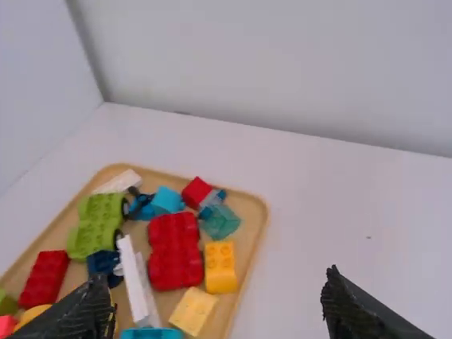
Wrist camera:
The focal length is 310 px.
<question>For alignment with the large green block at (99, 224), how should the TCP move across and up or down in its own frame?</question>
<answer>left 5.5 in, down 5.8 in</answer>
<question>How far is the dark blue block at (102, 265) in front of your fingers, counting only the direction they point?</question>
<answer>7.4 in</answer>
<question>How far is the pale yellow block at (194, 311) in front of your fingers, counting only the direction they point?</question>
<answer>5.8 in</answer>
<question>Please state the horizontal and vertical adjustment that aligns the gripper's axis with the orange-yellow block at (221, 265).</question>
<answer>right 0.4 in, down 6.3 in</answer>
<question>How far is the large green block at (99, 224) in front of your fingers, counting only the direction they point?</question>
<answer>9.9 in</answer>
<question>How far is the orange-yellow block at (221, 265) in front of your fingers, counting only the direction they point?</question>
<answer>7.6 in</answer>
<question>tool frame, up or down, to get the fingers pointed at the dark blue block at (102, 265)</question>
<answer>down</answer>
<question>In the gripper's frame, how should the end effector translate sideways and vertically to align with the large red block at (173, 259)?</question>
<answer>left 1.7 in, down 6.2 in</answer>
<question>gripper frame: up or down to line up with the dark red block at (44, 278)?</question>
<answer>down</answer>
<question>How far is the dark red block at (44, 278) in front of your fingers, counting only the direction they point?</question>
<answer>7.3 in</answer>
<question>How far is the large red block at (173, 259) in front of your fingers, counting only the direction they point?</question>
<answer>7.8 in</answer>
